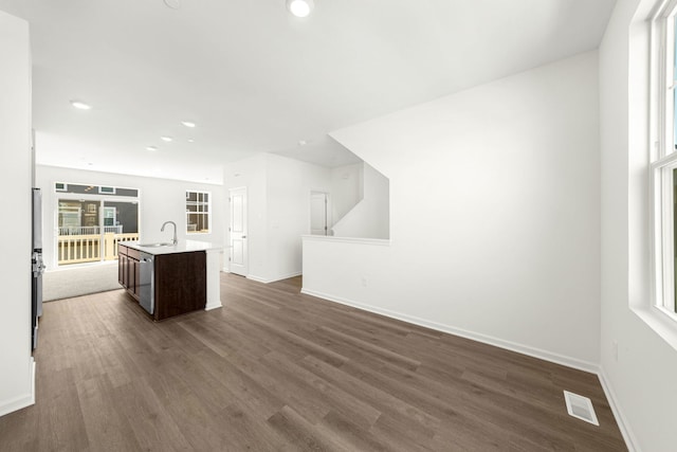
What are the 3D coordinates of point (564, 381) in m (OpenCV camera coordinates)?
(1.83, 1.26, 1.98)

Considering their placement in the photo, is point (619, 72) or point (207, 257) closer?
point (619, 72)

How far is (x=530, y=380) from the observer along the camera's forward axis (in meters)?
2.00

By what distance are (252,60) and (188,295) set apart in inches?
119

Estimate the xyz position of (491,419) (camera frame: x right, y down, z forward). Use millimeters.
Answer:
(1012, 1282, 1612)

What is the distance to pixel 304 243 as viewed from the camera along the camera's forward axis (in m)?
4.44

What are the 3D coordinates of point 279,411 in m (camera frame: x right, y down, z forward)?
(-0.40, 1.27, 1.67)

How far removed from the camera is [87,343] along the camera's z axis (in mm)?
2562

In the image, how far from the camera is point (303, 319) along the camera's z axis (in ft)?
10.6

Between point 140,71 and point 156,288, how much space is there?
2432 millimetres

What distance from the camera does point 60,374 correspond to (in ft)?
6.72

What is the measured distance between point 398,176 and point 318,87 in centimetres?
145

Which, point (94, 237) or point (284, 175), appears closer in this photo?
point (284, 175)

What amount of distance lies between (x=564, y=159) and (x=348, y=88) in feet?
7.16

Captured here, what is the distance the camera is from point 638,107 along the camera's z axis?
145 centimetres

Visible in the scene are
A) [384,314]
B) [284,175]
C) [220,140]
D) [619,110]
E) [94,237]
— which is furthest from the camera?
[94,237]

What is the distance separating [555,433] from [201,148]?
19.4ft

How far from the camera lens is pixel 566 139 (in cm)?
219

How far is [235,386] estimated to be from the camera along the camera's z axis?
1910mm

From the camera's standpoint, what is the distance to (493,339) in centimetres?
256

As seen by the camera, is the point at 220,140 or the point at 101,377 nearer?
the point at 101,377

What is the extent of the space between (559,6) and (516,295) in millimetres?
2340

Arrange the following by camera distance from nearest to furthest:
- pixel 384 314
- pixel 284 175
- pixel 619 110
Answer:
pixel 619 110 → pixel 384 314 → pixel 284 175
